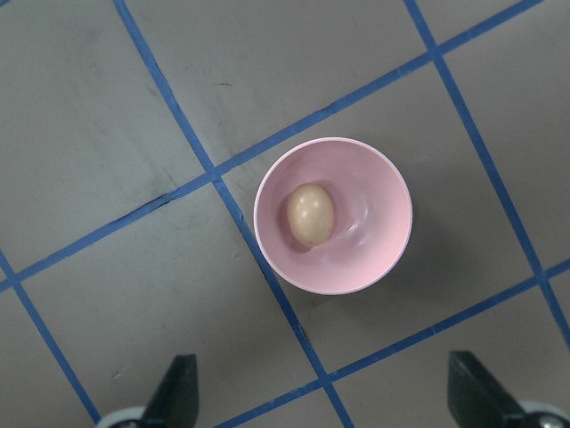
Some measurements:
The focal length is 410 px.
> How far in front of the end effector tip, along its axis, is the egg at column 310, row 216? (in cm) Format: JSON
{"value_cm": 21.3}
